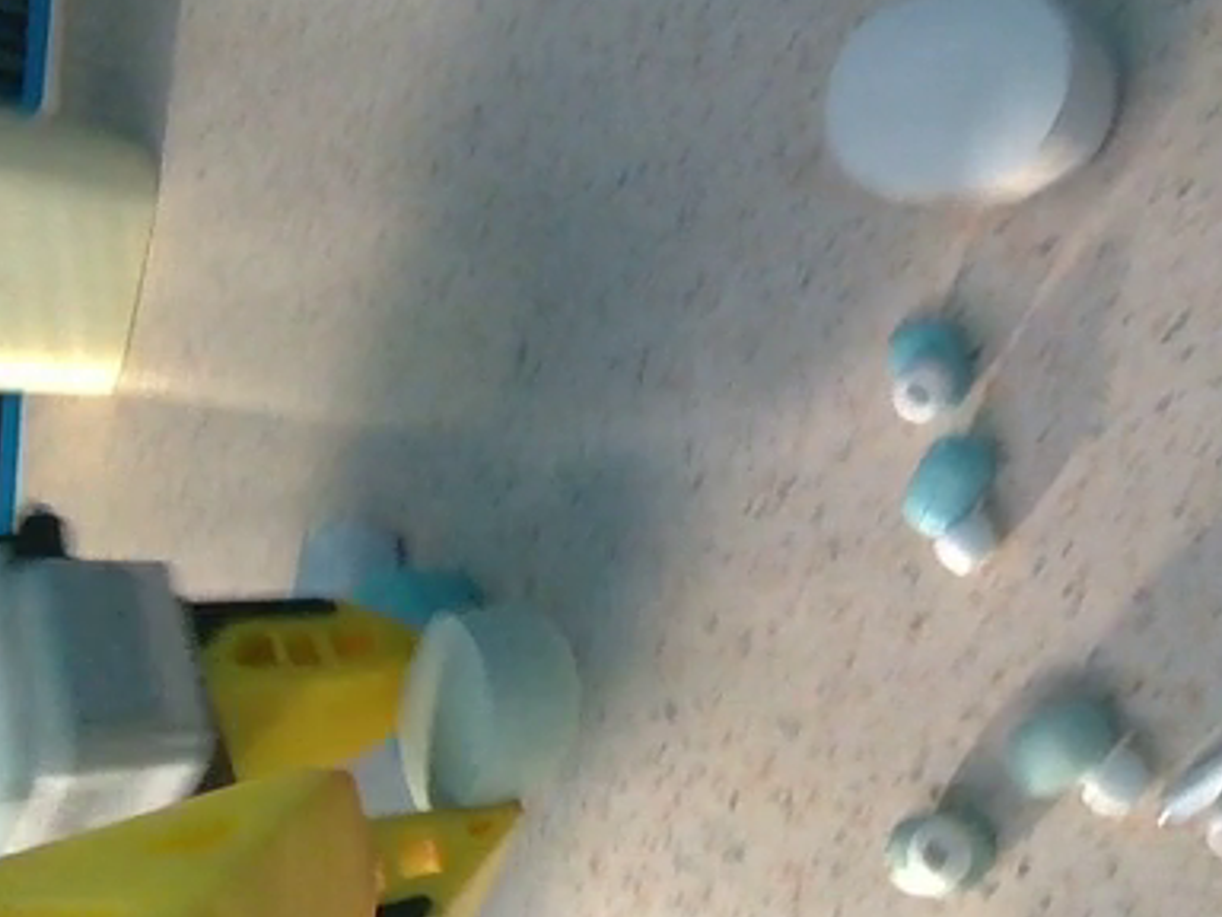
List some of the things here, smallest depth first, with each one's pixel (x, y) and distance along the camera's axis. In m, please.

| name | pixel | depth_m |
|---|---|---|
| blue plastic object | [1061, 743] | 0.229 |
| blue plastic object | [946, 851] | 0.239 |
| blue plastic object | [956, 476] | 0.250 |
| blue plastic object | [930, 364] | 0.254 |
| blue plastic object | [412, 597] | 0.359 |

